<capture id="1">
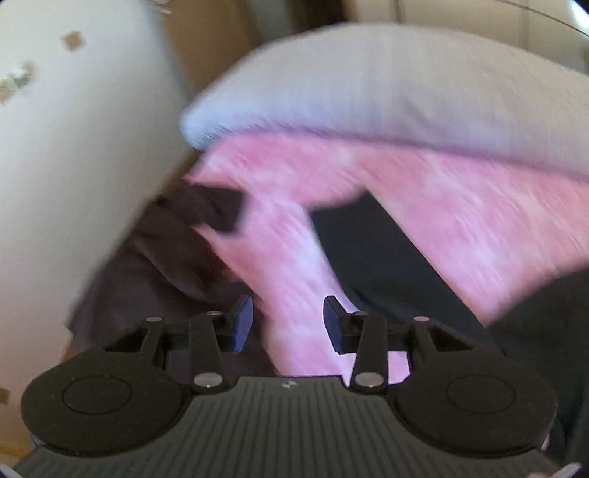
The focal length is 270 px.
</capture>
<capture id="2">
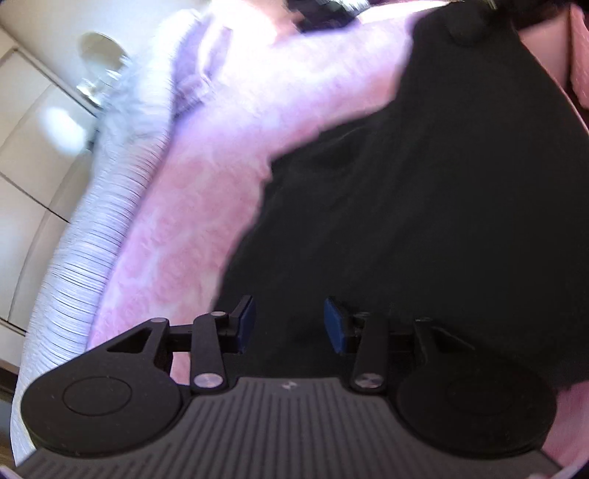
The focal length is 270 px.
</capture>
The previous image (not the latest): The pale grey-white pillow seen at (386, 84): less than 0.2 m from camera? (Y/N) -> N.
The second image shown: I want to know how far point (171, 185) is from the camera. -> Approx. 0.565 m.
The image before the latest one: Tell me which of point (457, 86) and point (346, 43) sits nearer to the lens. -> Point (457, 86).
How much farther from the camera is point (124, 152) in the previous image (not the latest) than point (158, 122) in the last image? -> 0.410 m.
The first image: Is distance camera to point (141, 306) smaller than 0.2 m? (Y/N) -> N.
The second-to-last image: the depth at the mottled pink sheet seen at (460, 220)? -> Approx. 0.320 m.
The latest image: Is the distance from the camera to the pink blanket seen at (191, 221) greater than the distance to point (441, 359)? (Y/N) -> Y.
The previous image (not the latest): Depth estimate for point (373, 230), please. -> Approx. 0.344 m.
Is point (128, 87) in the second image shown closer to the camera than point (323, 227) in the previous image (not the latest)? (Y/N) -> N.
